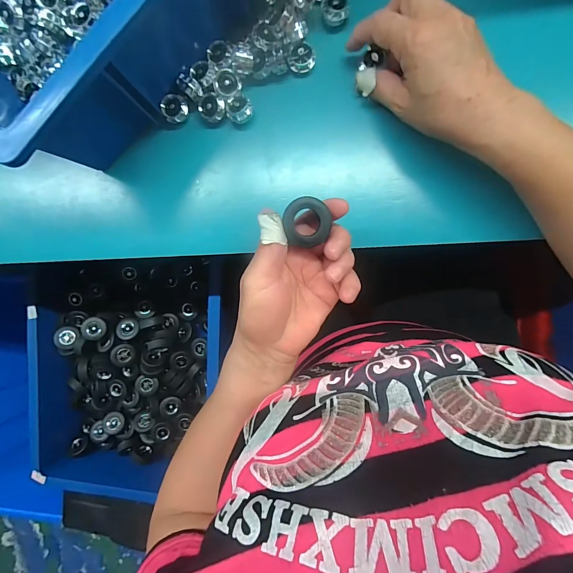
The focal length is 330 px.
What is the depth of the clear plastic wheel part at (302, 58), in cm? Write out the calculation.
Edge pixels: (300, 40), (300, 75)
Physical size ≈ 3.2 cm
Size in the image = 75 - 40 = 35 px
Distance from the camera = focal length * physical size / size in the image = 330 * 3.2 / 35 = 30.2 cm
